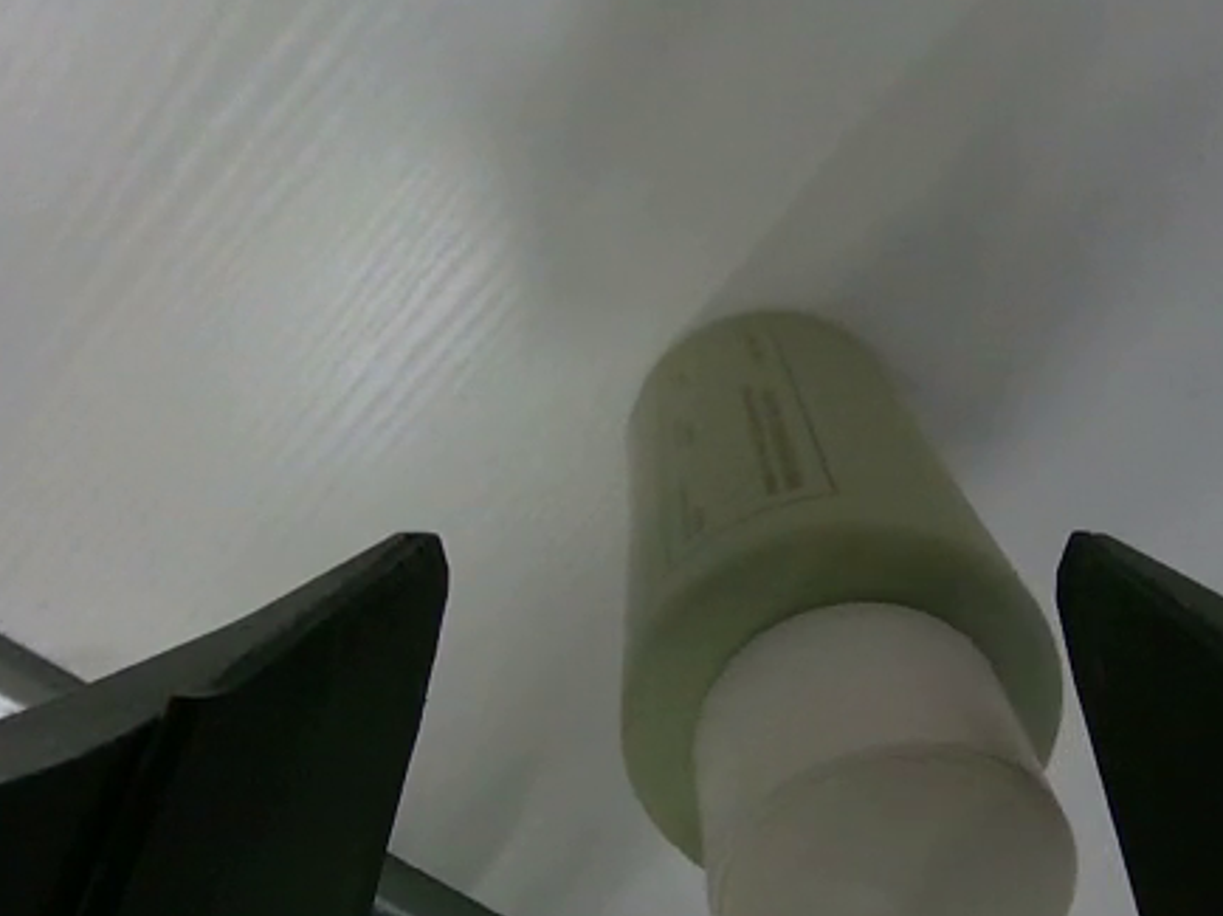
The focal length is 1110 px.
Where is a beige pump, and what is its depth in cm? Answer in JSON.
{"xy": [843, 663], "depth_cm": 14.6}
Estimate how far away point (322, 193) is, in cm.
25.1
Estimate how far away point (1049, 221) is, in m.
0.271
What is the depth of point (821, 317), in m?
0.273
